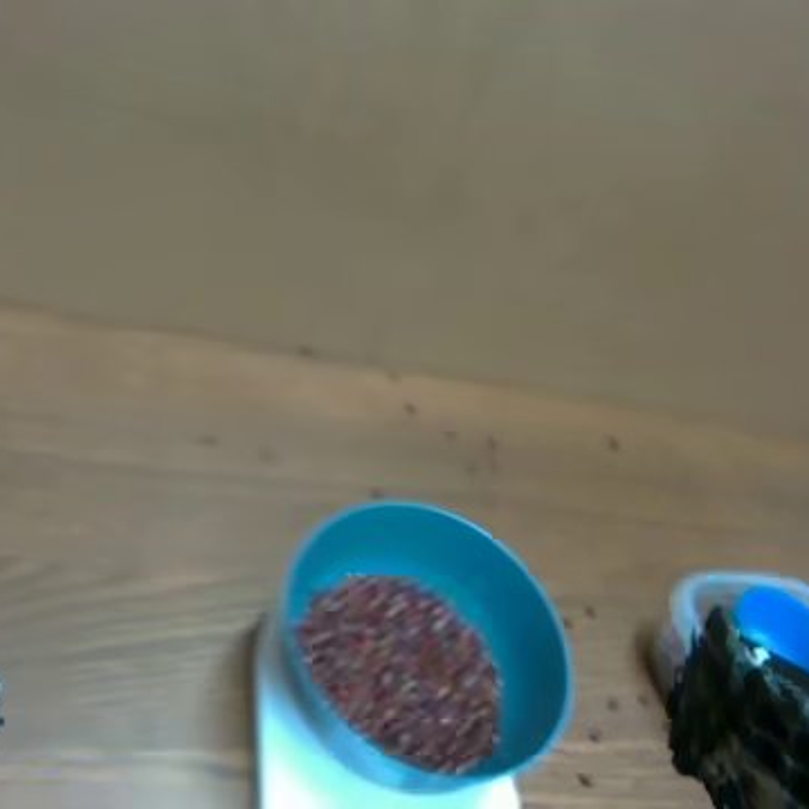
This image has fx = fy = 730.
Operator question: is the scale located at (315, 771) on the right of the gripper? no
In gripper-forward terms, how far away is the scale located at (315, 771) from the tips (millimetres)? 201 millimetres or so.
